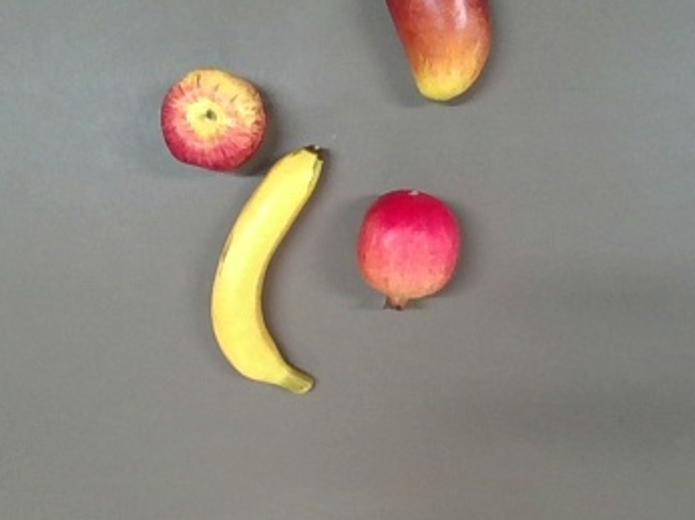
**Question:** Which side of the image is free of the red-and-yellow apple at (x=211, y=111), right or left?
**Answer:** right

**Question:** Would the red-and-yellow apple be in the half of this photo touching the neighbouring image if the neighbour went on the left?
**Answer:** yes

